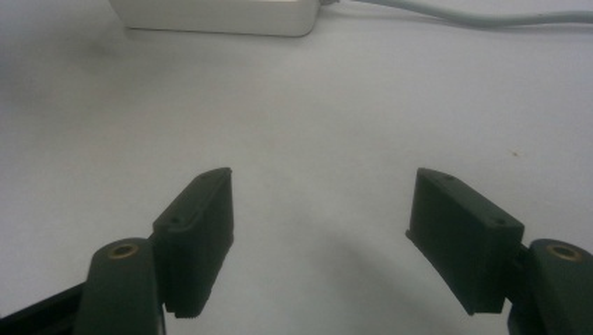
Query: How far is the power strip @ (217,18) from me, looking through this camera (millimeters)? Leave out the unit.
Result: 227
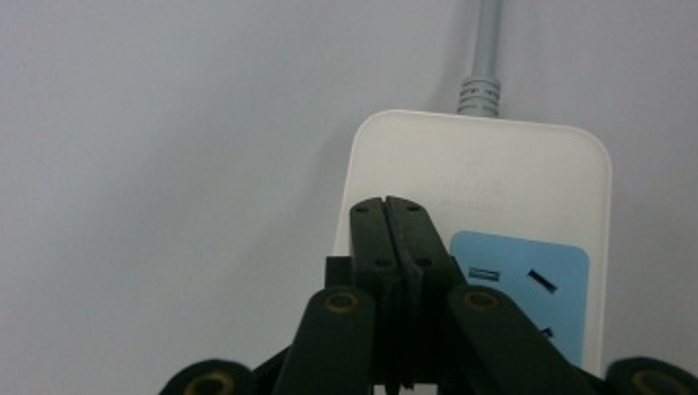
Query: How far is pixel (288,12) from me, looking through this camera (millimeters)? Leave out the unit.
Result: 174
